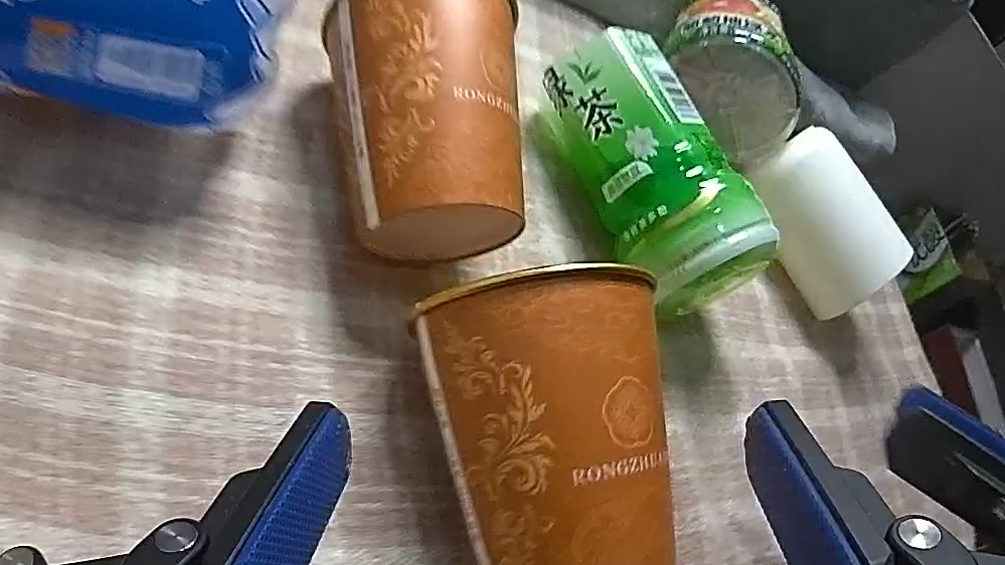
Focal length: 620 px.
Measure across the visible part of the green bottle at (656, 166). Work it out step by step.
Real size ≈ 5.7 cm
Edge pixels: (595, 207), (709, 132)
Size in pixels = √((709 − 595)² + (207 − 132)²) = 136 px
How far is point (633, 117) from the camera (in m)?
0.247
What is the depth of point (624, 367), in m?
0.149
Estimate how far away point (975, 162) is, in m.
0.661
